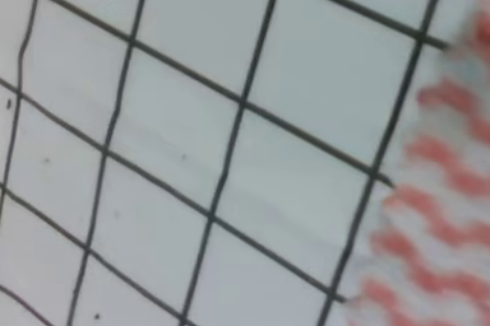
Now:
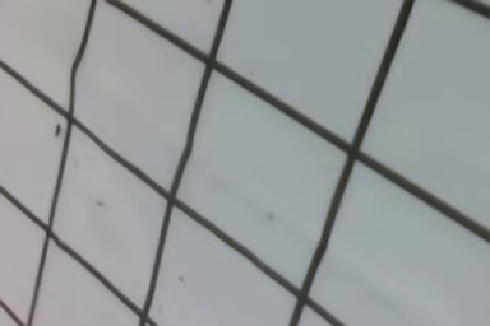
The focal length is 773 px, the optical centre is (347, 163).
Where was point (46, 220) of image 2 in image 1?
[1, 180]
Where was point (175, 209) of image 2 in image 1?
[109, 159]
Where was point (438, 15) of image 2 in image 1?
[296, 0]
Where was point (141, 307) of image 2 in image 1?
[84, 241]
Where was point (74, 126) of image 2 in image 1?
[23, 100]
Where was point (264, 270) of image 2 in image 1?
[181, 199]
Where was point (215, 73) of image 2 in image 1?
[135, 49]
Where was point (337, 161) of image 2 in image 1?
[231, 110]
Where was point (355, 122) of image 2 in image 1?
[243, 80]
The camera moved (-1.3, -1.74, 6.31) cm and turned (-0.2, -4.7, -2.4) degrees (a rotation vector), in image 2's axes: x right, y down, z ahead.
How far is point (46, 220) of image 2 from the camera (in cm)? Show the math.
Same point in image 1: (1, 180)
Lens distortion: small
With the camera's turn undone = (1, 180) rotated by (0.2, 4.7, 2.4) degrees = (74, 164)
Parallax in y = 164 - 220 = -56 px
Pixels from centre = 164 - 163 = 1 px
Depth = (focal length * move down - pixels from centre * move ahead) / parallax = (773 * (-1.74) - 1 * 6.31) / (-56) = (-1345.02 - 6.31) / (-56) = -1351.33 / (-56) = 24.1 cm
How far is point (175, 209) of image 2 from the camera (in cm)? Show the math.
Same point in image 1: (109, 159)
Lens distortion: small
With the camera's turn undone = (109, 159) rotated by (0.2, 4.7, 2.4) degrees = (177, 148)
Parallax in y = 148 - 209 = -61 px
Pixels from centre = 148 - 163 = -15 px
Depth = (focal length * move down - pixels from centre * move ahead) / parallax = (773 * (-1.74) - (-15) * 6.31) / (-61) = (-1345.02 - (-94.65)) / (-61) = -1250.37 / (-61) = 20.5 cm
